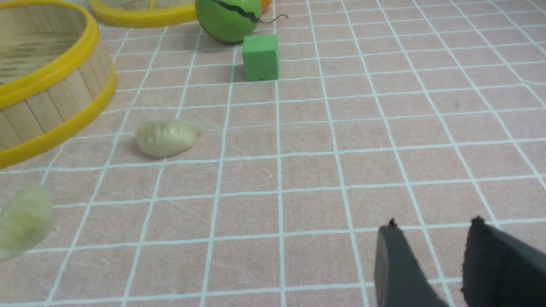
### How wide does the hand have to open to take the dumpling? Roughly is fine. Spell it out.
thirty-two millimetres

### How long does the dumpling measure from end to end? Roughly is fine. Spell it out.
fifty-four millimetres

### What is the depth value of the steamer? Roughly is fine. Spell it out.
three hundred thirty-four millimetres

